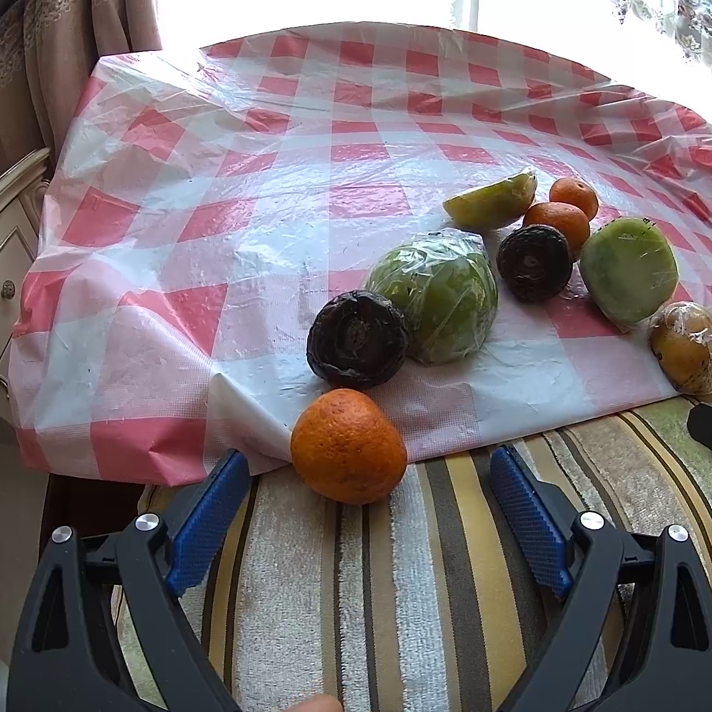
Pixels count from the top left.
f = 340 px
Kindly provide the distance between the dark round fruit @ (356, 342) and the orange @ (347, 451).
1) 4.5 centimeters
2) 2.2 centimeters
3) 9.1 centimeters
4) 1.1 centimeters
1) 4.5 centimeters

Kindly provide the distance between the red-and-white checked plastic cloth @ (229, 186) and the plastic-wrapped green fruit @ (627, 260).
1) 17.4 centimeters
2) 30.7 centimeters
2) 30.7 centimeters

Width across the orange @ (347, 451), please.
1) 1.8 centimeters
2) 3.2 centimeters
2) 3.2 centimeters

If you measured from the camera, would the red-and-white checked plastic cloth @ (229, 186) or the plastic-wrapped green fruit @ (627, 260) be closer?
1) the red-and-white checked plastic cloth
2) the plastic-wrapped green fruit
2) the plastic-wrapped green fruit

